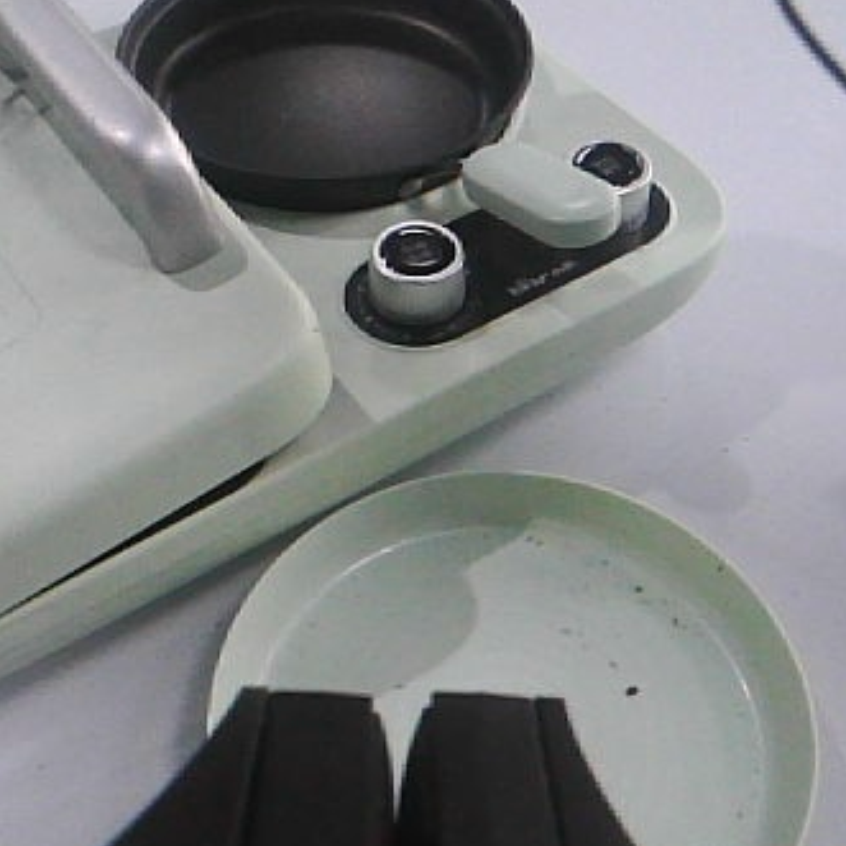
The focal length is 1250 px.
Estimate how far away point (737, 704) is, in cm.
40.2
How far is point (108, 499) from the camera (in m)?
0.350
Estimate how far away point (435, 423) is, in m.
0.426
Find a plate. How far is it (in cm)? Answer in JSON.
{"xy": [522, 584], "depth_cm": 43.1}
